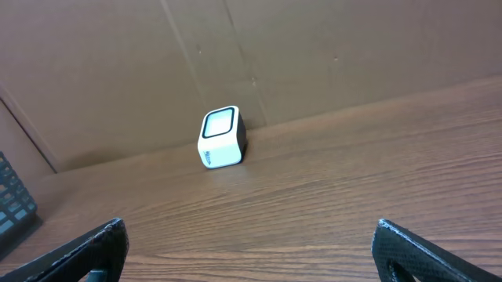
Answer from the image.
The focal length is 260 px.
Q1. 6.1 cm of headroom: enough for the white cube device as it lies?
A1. no

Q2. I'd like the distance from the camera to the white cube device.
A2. 51.7 cm

